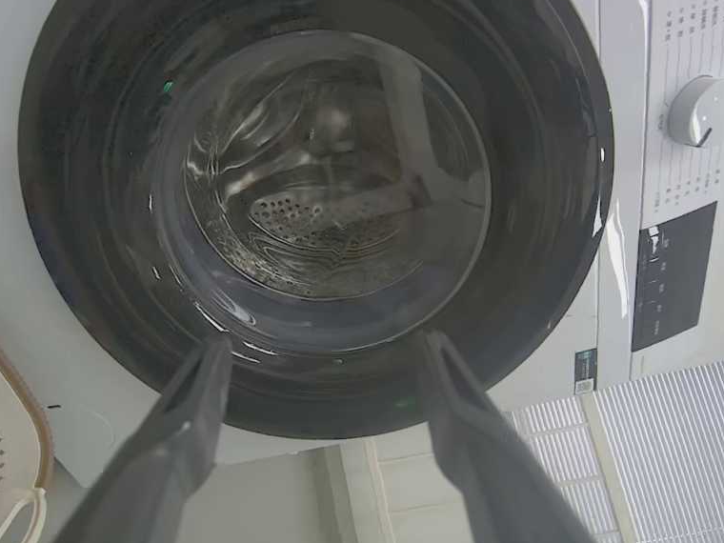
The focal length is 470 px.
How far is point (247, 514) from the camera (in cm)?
120.3
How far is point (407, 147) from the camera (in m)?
0.421
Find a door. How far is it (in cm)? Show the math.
Pixel: (100, 223)
Endpoints: (28, 211), (607, 211)
Apparent size = 607 − 28 = 579 px
Physical size ≈ 49.3 cm
Distance = focal length × physical size / apparent size = 470 × 49.3 / 579 = 40.0 cm
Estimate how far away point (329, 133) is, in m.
0.426
